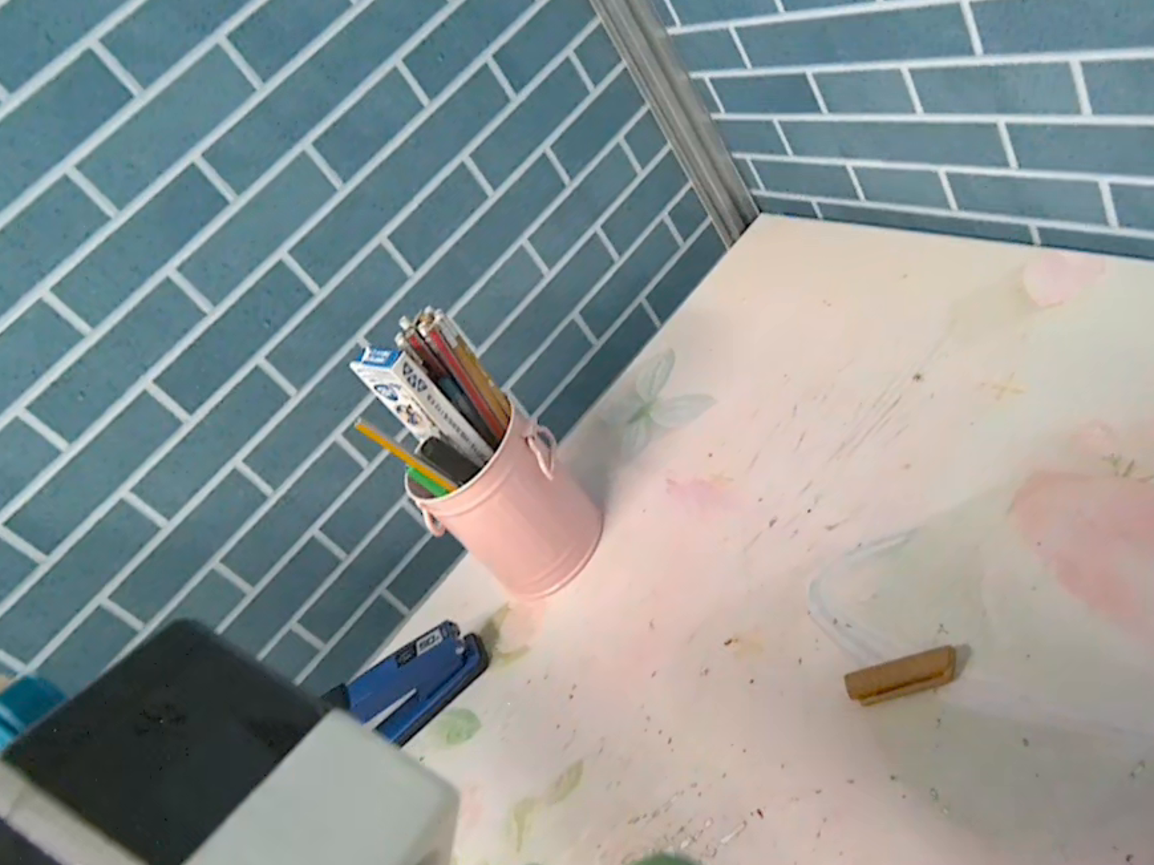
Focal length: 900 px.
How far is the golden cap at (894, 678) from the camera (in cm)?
45.4
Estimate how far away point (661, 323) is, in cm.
86.6
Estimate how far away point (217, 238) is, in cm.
62.5
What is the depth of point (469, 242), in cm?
73.6
